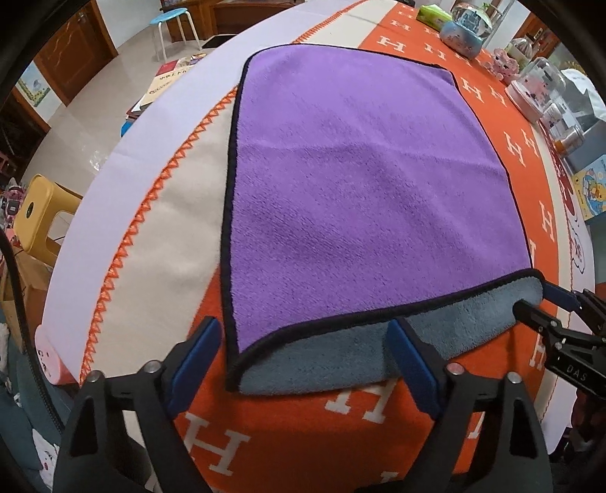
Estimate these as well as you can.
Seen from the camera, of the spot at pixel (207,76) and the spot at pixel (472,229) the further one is the spot at pixel (207,76).
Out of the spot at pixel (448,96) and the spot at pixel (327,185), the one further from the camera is the spot at pixel (448,96).
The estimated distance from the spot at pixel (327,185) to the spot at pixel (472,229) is 12.7 centimetres.
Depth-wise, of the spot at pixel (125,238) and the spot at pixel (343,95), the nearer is the spot at pixel (125,238).
